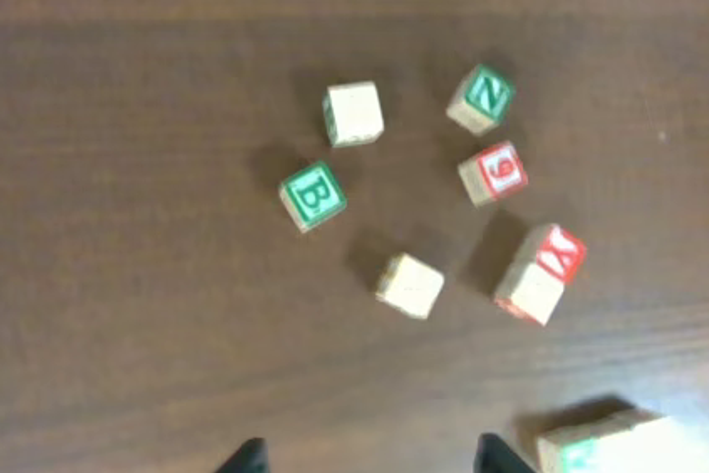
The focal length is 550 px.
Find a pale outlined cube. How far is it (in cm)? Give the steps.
Position in the image: (351, 109)
Opposite edges: (348, 84), (358, 143)
Span in pixels = sqrt((358 - 348)^2 + (143 - 84)^2) = 60 px
Actual span: about 3.7 cm
Distance from the camera = focal length * actual span / span in pixels = 550 * 3.7 / 60 = 33.9 cm
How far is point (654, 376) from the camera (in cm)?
42.6
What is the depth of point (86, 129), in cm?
33.2
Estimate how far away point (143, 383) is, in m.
0.334
